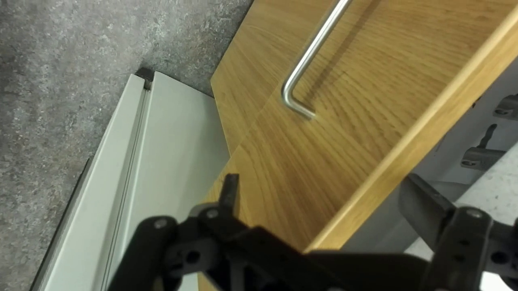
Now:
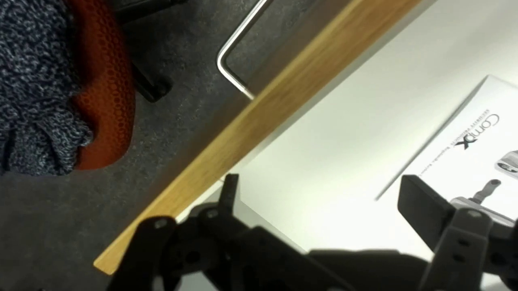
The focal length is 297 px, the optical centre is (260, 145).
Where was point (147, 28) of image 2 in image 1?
out of view
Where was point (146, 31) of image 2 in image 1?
out of view
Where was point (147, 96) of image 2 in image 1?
out of view
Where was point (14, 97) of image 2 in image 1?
out of view
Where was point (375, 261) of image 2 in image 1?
on the gripper
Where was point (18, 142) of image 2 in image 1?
out of view
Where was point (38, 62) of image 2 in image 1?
out of view
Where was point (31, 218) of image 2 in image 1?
out of view
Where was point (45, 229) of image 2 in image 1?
out of view
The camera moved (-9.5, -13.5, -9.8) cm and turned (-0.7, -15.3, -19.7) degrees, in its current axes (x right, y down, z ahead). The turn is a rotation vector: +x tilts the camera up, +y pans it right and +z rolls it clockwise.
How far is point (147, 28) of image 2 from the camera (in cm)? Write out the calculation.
Match in image 1: out of view, so can't triangulate
Estimated depth ≈ 99.6 cm
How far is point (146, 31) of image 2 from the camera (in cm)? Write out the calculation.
Match in image 1: out of view, so can't triangulate
Estimated depth ≈ 100.2 cm
